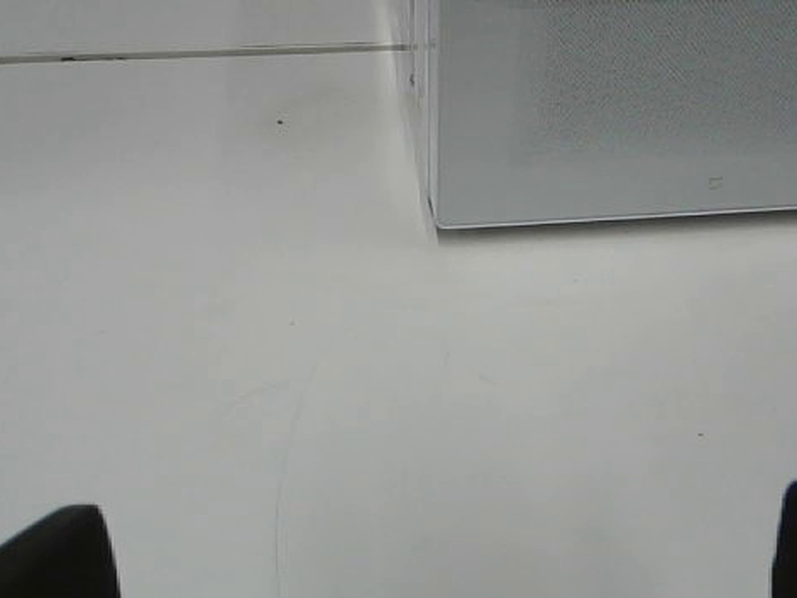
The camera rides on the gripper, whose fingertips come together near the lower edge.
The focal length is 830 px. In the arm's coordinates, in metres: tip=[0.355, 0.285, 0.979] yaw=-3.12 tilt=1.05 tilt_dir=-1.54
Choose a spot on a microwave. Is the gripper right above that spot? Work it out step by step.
Microwave: at (562, 110)
Spot straight below the gripper: below the picture
Gap right in the picture ≈ 0.068 m
Gap up in the picture ≈ 0.379 m
Picture right, in the arm's axes = (cos(yaw), sin(yaw)) = (cos(-3.12), sin(-3.12)) = (-1.000, -0.022)
Picture up, in the arm's axes = (-sin(yaw), cos(yaw)) = (0.022, -1.000)
Move = gap right × picture right + gap up × picture up = 0.068 × (-1.000, -0.022) + 0.379 × (0.022, -1.000) = (-0.060, -0.380) m
Target = tip + move = (0.355, 0.285) + (-0.060, -0.380) = (0.295, -0.095) m
Distance to move = √((-0.060)² + (-0.380)²) = 0.385 m
Lined up (within 0.02 m)? 0.385 ≥ 0.02, so no
